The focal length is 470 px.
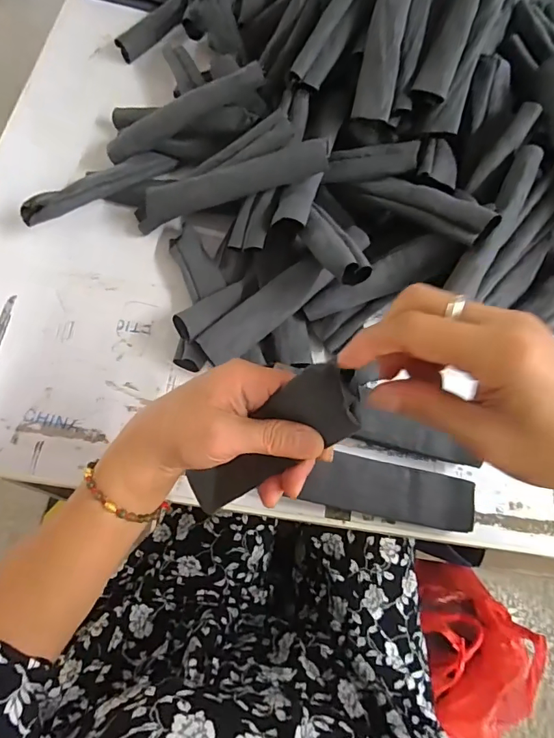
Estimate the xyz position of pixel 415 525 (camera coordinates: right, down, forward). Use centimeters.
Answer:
(11.5, 13.1, 40.5)

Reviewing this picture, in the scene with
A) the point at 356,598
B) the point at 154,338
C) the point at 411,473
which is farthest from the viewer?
the point at 356,598

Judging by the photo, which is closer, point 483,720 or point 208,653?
point 208,653

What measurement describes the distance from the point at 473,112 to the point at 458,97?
1.15 inches

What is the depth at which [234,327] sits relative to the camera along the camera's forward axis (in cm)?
42.8

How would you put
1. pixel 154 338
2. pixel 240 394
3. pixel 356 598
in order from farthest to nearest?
pixel 356 598
pixel 154 338
pixel 240 394

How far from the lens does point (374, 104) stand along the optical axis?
1.458 ft

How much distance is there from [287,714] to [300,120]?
505 millimetres

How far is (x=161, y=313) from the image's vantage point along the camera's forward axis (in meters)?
0.471

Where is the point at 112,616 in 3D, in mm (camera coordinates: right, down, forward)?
(-181, 272, 509)

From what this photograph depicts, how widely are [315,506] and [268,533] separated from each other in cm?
18.7

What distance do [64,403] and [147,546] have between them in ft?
0.750

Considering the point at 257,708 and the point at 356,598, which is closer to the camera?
the point at 257,708

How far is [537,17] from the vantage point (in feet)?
1.605

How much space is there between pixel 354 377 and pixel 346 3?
0.416 m

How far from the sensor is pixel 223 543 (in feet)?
1.769

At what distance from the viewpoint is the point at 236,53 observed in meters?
0.540

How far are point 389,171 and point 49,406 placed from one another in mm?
388

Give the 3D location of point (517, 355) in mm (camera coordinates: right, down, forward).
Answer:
(100, -6, 203)

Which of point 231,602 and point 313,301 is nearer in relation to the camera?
point 313,301

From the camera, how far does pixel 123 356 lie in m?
0.451

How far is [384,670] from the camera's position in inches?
19.59

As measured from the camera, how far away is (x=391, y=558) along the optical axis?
0.540 meters
